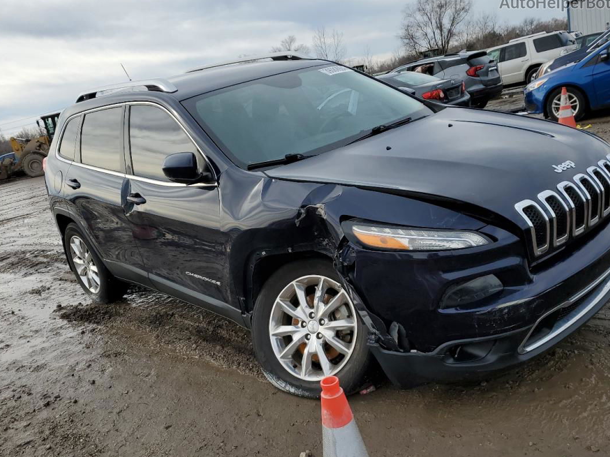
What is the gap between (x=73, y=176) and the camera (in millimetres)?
4792

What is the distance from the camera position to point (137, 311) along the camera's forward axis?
504 cm

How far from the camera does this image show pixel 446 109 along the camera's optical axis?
4081 millimetres

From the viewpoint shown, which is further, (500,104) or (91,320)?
(500,104)

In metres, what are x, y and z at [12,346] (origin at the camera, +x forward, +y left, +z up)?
(4.77, 2.42, -0.98)

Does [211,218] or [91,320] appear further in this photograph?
[91,320]

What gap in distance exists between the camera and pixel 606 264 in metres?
2.65

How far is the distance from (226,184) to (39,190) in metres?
16.9

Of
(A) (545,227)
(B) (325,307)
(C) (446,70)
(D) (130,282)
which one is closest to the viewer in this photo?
(A) (545,227)

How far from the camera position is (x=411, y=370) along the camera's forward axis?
2.50 m

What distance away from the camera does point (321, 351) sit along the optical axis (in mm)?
2933

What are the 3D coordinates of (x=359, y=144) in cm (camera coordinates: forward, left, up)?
(324, -31, 48)

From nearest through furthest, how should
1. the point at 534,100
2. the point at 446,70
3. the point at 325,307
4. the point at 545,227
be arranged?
the point at 545,227, the point at 325,307, the point at 534,100, the point at 446,70

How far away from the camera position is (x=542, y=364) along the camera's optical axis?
292 centimetres

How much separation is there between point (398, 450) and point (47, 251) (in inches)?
277

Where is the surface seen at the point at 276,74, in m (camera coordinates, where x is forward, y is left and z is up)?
(3.98, 0.20, 1.07)

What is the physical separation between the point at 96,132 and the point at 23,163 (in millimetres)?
23899

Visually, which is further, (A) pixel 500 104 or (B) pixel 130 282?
(A) pixel 500 104

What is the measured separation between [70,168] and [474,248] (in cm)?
377

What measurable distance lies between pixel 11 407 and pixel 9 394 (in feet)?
0.69

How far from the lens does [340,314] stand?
284cm

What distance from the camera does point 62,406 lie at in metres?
3.60

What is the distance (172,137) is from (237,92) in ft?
1.70
